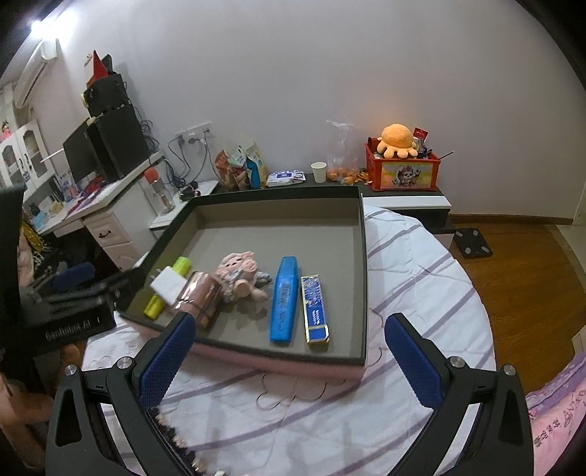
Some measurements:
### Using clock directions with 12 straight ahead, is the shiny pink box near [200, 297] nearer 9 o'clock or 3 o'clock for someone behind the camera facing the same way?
9 o'clock

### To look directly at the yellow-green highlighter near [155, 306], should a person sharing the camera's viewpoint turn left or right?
left

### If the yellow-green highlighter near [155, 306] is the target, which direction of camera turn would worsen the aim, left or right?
right

